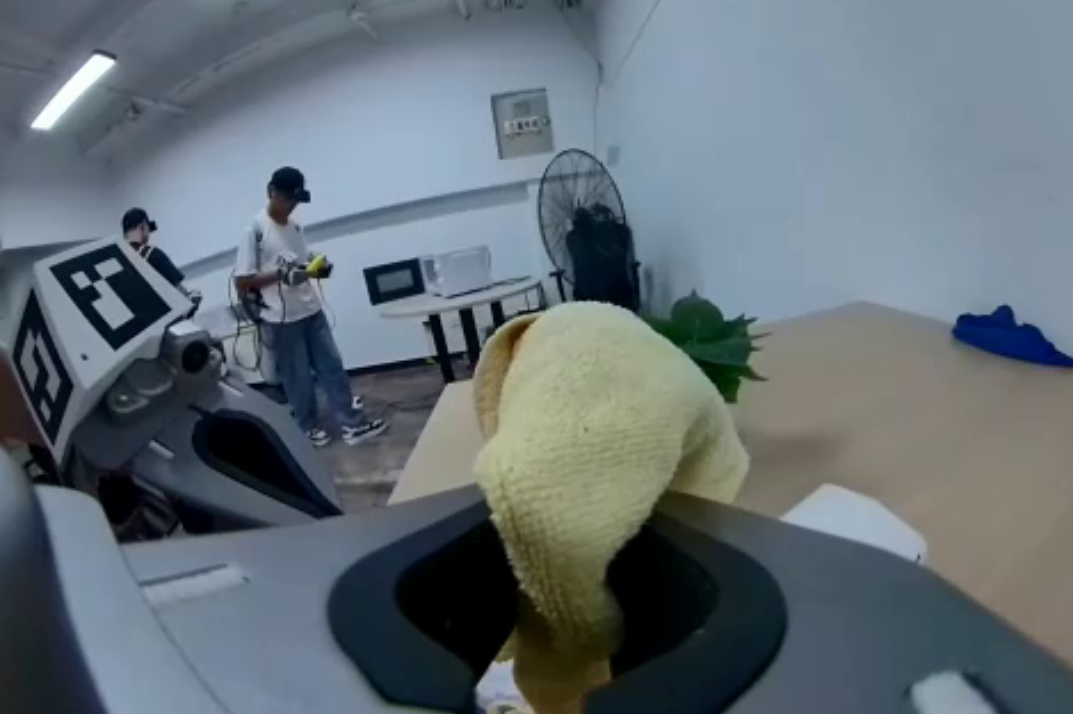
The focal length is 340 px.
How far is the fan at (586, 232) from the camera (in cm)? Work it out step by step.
True size: about 63.5 cm
Endpoints: (544, 243), (626, 223)
Size in pixels = sqrt((626 - 544)^2 + (243 - 223)^2) = 84 px
Distance from the camera = focal length * true size / size in pixels = 340 * 63.5 / 84 = 257.0 cm
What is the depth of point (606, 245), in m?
2.385
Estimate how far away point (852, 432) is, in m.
0.317
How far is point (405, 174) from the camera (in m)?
2.650
